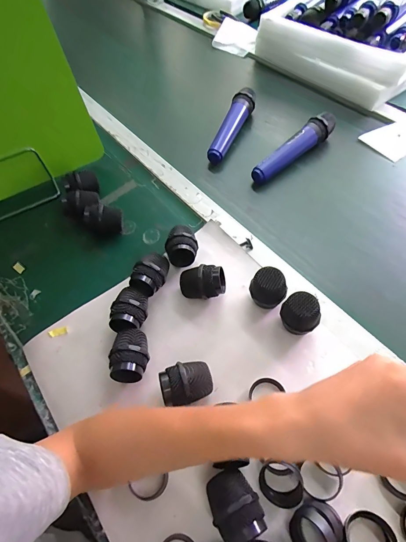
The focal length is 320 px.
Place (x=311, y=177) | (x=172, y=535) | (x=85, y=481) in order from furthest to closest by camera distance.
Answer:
(x=311, y=177), (x=172, y=535), (x=85, y=481)

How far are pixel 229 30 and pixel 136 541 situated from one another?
1089mm

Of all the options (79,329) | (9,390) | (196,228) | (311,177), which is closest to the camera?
(79,329)

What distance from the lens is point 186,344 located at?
0.418 metres

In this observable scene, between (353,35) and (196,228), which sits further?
(353,35)

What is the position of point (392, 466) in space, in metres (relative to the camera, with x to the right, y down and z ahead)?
(0.118, 0.122, 0.198)

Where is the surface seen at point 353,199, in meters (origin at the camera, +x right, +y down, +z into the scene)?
(0.263, -0.126, 0.552)

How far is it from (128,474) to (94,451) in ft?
0.139

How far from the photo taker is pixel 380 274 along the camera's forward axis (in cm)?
47.1

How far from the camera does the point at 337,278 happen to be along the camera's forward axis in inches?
18.67

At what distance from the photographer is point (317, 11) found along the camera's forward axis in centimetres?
72.7

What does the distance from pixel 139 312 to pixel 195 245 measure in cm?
13.0

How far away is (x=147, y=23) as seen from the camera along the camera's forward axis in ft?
3.353

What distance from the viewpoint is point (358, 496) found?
0.324 meters

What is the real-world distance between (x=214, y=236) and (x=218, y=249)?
25mm

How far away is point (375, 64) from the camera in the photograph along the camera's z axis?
638mm

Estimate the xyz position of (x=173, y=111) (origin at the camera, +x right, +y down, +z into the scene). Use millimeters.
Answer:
(-94, -512, 1012)

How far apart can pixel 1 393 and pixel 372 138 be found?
3.640 feet

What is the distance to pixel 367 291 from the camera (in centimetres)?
46.2

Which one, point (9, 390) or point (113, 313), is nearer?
point (113, 313)

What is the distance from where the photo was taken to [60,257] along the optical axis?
516 millimetres

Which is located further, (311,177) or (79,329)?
(311,177)

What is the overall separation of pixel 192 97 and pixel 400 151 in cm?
69.2
